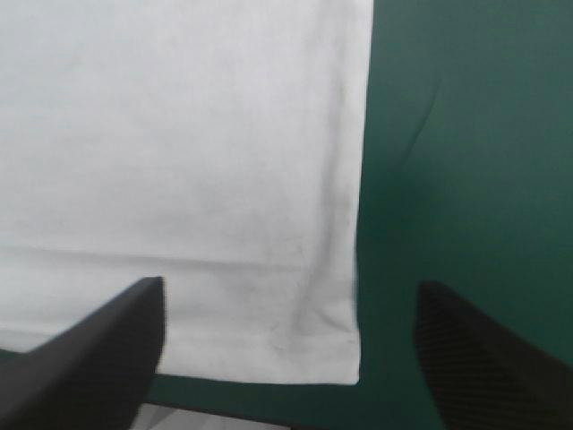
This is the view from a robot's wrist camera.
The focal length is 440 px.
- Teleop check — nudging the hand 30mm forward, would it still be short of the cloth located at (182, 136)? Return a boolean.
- True
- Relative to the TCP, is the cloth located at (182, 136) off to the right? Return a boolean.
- False
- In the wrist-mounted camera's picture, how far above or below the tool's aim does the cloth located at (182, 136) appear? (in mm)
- Up: 31mm.
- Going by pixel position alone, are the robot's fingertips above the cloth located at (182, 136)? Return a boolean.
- False.
